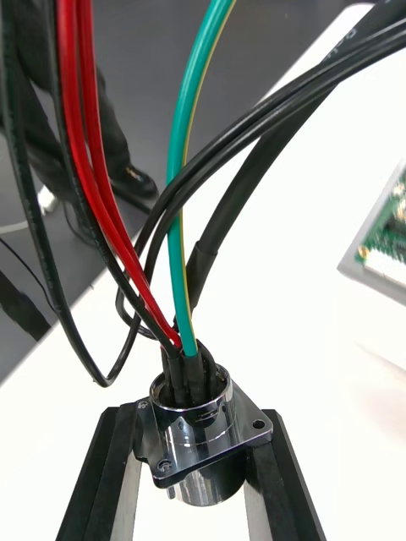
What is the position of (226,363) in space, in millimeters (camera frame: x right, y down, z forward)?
(32, 118, 413)

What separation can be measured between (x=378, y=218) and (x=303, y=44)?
2.079 m

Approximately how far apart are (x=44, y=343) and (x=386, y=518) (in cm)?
44.0

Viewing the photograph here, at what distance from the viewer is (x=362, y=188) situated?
0.523m

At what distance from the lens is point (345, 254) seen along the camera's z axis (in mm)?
319

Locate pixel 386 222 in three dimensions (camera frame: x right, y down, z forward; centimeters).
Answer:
(17.9, -4.5, 31.8)

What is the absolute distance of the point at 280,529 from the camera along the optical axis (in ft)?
0.217

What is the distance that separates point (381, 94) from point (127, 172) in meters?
1.005

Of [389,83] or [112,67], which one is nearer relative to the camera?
[389,83]

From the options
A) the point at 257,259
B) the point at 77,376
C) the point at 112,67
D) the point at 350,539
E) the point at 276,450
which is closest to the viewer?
the point at 276,450

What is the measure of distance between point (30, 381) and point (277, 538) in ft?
1.438

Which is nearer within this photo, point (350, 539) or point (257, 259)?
point (350, 539)

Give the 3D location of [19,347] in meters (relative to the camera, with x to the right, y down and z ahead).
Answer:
(-0.661, 0.289, 1.208)

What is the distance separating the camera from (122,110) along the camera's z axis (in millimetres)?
1810

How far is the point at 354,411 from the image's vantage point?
37.4 centimetres

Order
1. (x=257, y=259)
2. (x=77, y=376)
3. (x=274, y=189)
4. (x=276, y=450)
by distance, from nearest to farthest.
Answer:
(x=276, y=450) → (x=77, y=376) → (x=257, y=259) → (x=274, y=189)

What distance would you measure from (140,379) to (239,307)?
0.516 feet

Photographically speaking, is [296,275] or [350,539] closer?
[350,539]

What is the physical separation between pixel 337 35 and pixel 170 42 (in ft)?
5.730

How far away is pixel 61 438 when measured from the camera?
1.273ft

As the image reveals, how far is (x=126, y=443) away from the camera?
0.086 metres

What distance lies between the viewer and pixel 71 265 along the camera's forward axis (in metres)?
1.399

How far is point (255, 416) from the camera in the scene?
101 millimetres
